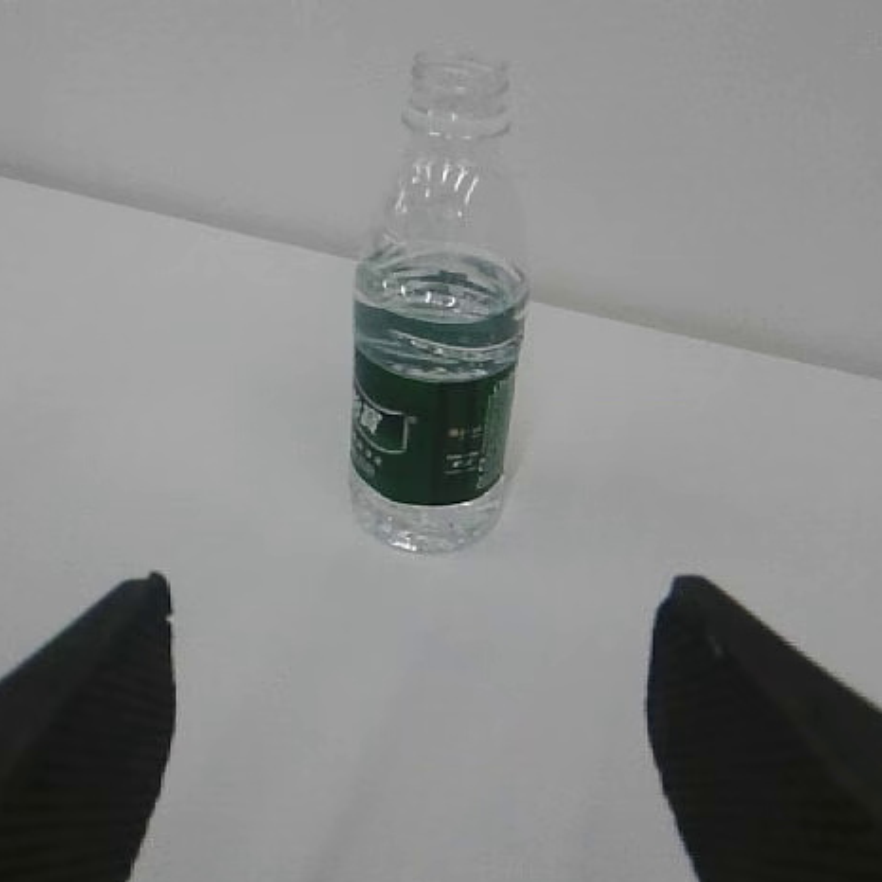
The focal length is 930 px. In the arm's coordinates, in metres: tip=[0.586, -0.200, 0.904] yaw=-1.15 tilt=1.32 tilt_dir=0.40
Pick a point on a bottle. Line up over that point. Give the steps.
Bottle: at (436, 313)
Spot straight below the gripper: below the picture
Error right in the picture ≈ 0.018 m
Error up in the picture ≈ 0.176 m
Picture right, in the arm's axes = (cos(yaw), sin(yaw)) = (cos(-1.15), sin(-1.15)) = (0.408, -0.913)
Picture up, in the arm's axes = (-sin(yaw), cos(yaw)) = (0.913, 0.408)
Move = error right * picture right + error up * picture up = 0.018 * (0.408, -0.913) + 0.176 * (0.913, 0.408) = (0.168, 0.055) m
Target = tip + move = (0.586, -0.200) + (0.168, 0.055) = (0.754, -0.145) m
Distance to move = sqrt(0.168^2 + 0.055^2) = 0.177 m
Lined up already (within 0.02 m)? 0.177 >= 0.02, so no
